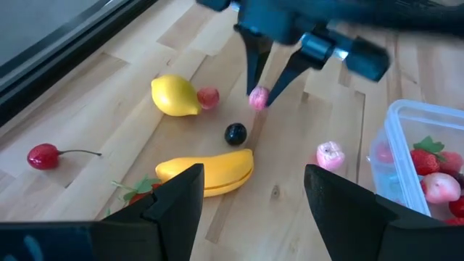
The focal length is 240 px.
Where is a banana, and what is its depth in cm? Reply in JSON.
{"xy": [229, 166], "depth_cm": 21.4}
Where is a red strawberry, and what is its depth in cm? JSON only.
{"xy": [425, 162], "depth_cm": 25.3}
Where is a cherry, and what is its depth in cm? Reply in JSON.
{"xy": [44, 153], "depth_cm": 20.5}
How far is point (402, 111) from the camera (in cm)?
24.0
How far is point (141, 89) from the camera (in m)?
0.28
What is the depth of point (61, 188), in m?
0.21
